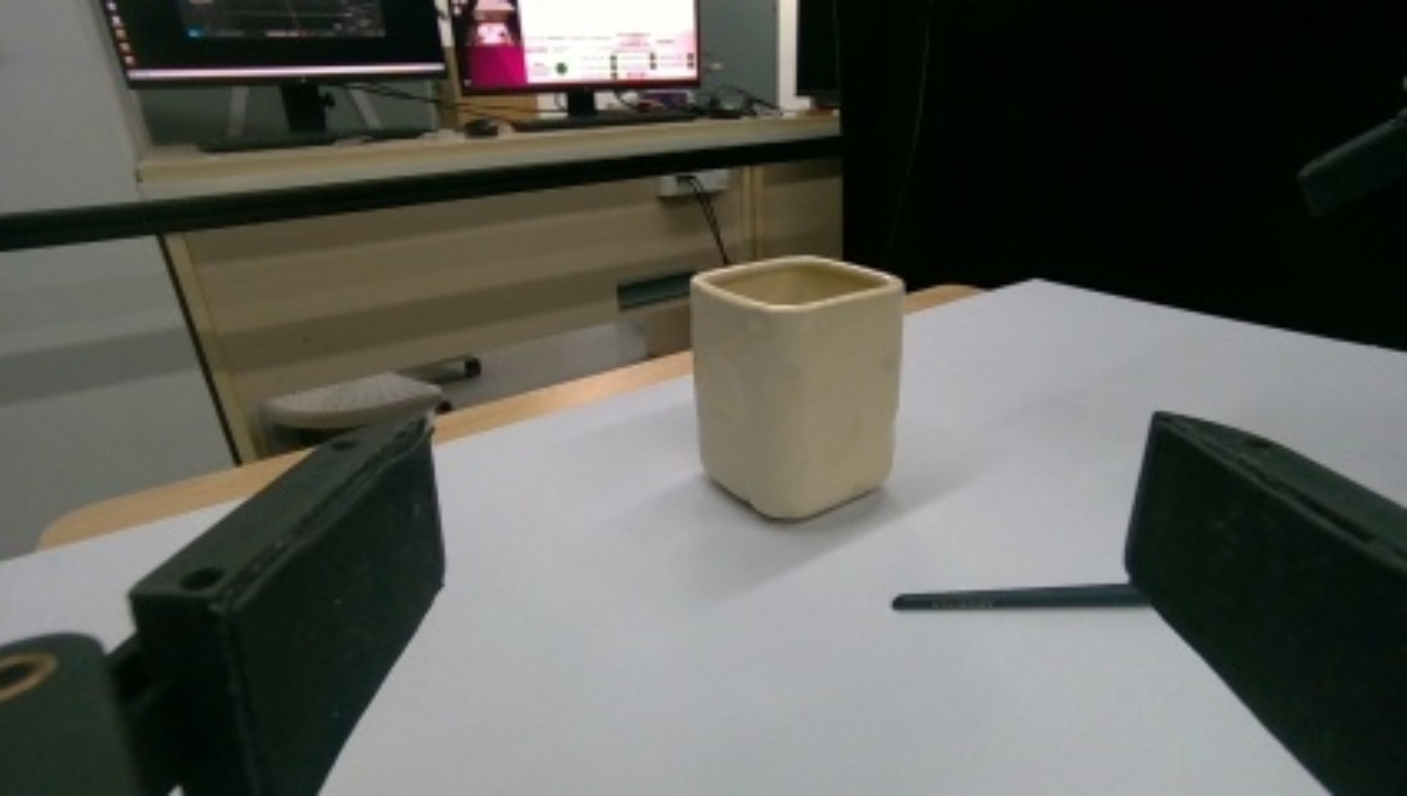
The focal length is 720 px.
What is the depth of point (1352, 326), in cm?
103.8
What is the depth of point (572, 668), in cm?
26.3
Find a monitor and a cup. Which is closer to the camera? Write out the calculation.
Monitor: pixel (572, 48), depth ≈ 172.4 cm
Cup: pixel (798, 316), depth ≈ 29.5 cm
Comparison: 29.5 < 172.4
Closer to the camera: cup
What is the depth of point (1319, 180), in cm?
32.5
